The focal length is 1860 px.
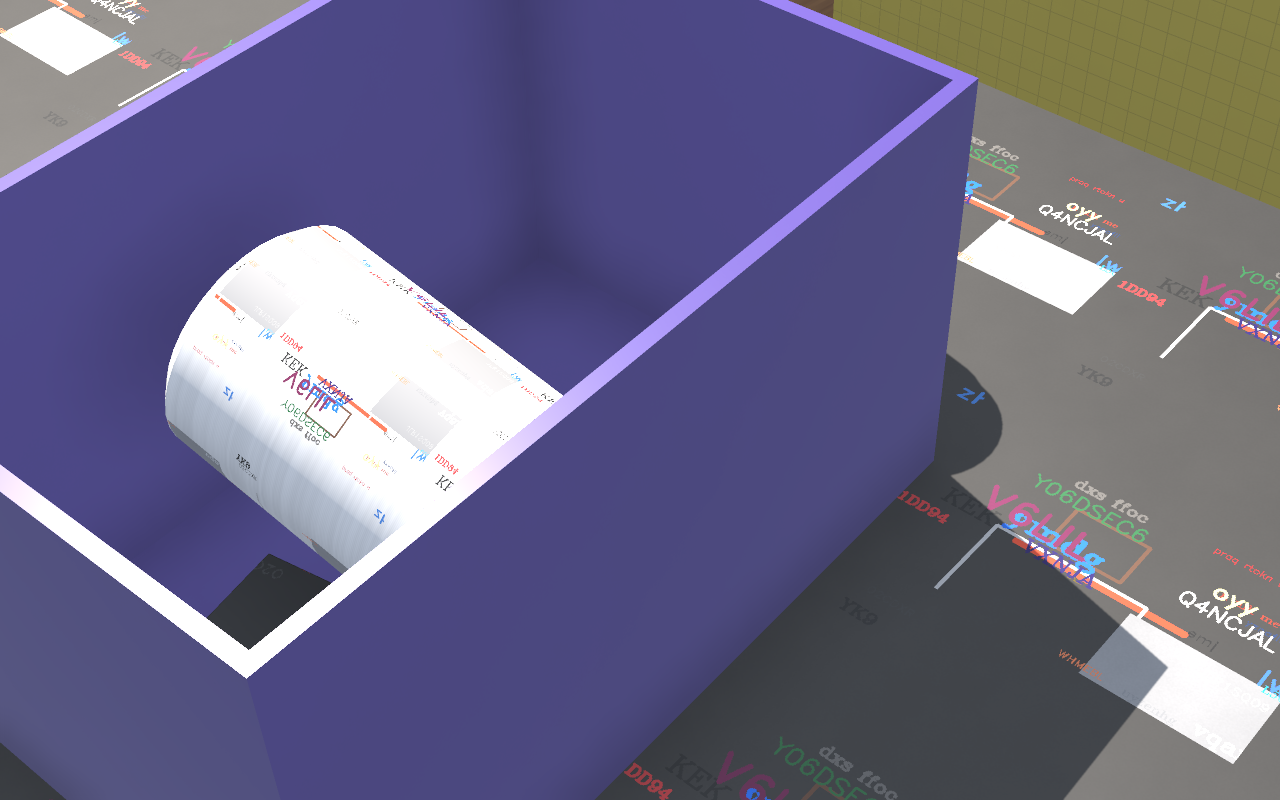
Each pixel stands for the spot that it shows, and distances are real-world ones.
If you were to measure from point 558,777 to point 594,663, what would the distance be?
0.041 m

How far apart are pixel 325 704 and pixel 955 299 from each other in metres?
0.393

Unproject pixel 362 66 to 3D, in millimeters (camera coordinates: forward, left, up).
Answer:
(647, 97, 116)

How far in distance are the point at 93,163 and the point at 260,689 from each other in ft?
0.722

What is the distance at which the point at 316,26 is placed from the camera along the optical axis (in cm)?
62.1

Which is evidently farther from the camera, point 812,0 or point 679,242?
point 812,0

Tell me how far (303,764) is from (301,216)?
0.260m

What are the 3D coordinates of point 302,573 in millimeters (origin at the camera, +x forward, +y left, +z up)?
(620, 113, -58)

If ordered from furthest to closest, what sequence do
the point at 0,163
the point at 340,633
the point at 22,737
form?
the point at 0,163 → the point at 22,737 → the point at 340,633

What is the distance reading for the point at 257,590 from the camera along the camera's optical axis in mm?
615

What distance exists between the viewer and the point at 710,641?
608 millimetres

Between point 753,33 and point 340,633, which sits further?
point 753,33

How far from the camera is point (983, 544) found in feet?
2.180

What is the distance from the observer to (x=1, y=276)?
1.848ft

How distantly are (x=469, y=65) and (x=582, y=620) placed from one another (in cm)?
25.2

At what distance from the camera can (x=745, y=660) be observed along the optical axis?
24.79 inches

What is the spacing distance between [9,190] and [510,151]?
9.11 inches

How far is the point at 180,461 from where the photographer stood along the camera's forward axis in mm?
663

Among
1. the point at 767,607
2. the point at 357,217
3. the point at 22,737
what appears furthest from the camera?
the point at 357,217

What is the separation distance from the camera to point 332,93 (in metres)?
0.641

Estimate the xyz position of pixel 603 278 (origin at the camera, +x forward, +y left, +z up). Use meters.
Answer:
(0.761, 0.015, 0.050)

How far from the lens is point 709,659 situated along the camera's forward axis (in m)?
0.613
